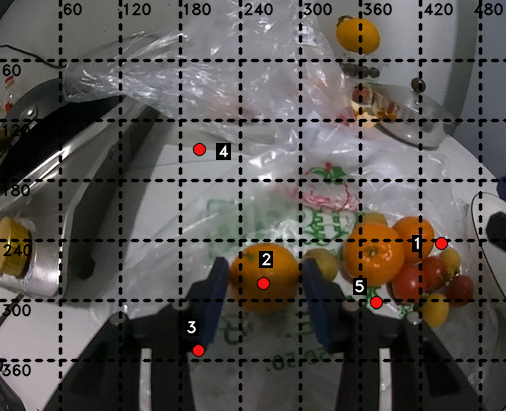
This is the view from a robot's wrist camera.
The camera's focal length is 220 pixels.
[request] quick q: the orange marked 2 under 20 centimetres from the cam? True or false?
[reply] true
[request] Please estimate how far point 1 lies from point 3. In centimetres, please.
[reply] 20.8 centimetres
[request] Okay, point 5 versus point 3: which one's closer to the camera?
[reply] point 3
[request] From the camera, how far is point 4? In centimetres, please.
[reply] 27.9 centimetres
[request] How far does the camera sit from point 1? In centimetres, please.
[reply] 14.0 centimetres
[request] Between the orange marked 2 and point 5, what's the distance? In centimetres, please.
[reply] 9.1 centimetres
